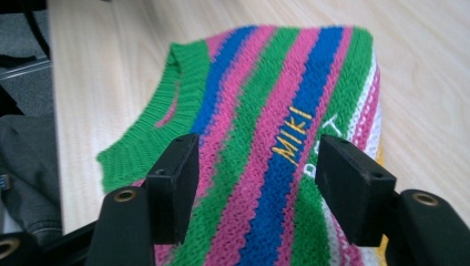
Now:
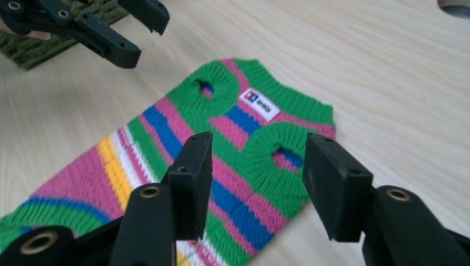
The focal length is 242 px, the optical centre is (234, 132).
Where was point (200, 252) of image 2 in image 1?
hidden
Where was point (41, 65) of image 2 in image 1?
out of view
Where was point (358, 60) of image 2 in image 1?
out of view
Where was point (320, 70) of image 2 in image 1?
out of view
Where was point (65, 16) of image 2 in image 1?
moved
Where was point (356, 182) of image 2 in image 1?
on the gripper
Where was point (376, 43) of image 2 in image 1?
out of view
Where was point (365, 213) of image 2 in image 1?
on the gripper
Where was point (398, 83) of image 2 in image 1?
out of view
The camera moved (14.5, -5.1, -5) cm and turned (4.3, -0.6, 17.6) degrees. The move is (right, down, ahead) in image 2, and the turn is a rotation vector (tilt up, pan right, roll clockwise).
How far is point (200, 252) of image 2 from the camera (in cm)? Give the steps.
Same point in image 1: hidden, so can't triangulate
Depth ≈ 16.3 cm
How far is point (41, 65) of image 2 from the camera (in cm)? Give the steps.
Same point in image 1: out of view, so can't triangulate
Depth ≈ 32.3 cm
